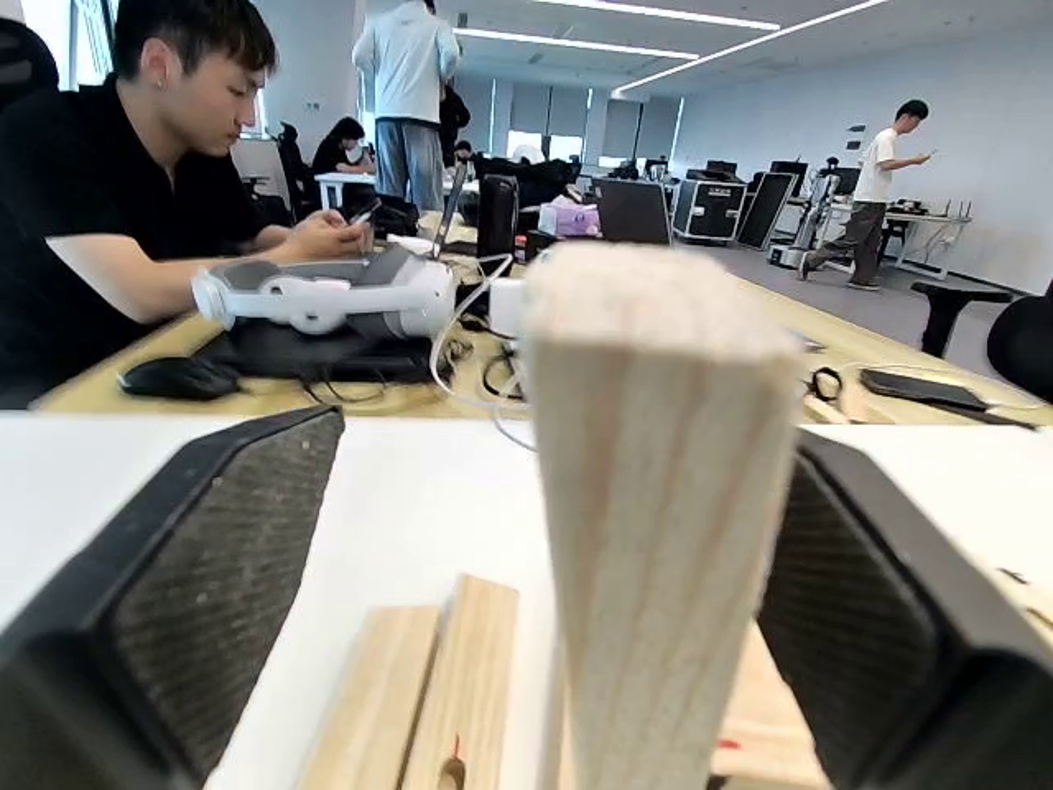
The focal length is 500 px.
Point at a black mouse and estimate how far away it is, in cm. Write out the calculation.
Pixel: (170, 377)
Endpoints: (179, 357), (179, 399)
Size in the image = 399 - 357 = 42 px
Real size ≈ 4.2 cm
Depth = focal length * real size / size in the image = 500 * 4.2 / 42 = 50.0 cm
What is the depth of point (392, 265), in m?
0.56
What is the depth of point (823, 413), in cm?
57.0
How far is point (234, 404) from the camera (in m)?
0.47
